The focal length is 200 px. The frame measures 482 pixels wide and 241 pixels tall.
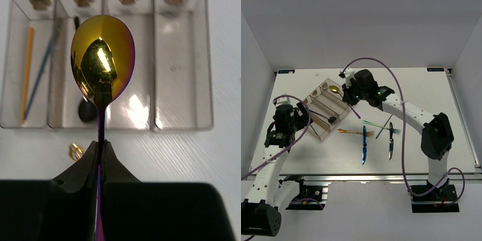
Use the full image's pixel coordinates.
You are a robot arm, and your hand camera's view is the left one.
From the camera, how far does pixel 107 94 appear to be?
0.396 ft

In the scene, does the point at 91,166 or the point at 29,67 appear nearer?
the point at 91,166

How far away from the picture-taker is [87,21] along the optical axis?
0.120m

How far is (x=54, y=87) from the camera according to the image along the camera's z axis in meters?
0.359

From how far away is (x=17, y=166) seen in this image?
13.46 inches

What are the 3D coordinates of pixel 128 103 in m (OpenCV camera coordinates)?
(0.013, -0.030, 0.347)

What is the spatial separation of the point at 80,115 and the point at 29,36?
196 mm

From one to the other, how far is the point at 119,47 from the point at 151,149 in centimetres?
24.0

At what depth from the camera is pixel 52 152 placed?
342mm

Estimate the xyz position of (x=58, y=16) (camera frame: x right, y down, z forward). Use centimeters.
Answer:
(-11.9, -20.0, 37.4)

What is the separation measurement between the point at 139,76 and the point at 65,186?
1.013 feet

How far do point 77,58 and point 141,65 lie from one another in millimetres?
256

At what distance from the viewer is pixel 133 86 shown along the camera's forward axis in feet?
1.153

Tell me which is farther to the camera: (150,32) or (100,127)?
(150,32)

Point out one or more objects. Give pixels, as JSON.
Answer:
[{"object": "clear four-compartment tray", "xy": [181, 75]}]

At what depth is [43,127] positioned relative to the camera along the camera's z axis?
0.350 meters

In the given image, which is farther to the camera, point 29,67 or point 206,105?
point 29,67

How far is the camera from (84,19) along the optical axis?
1.244 ft
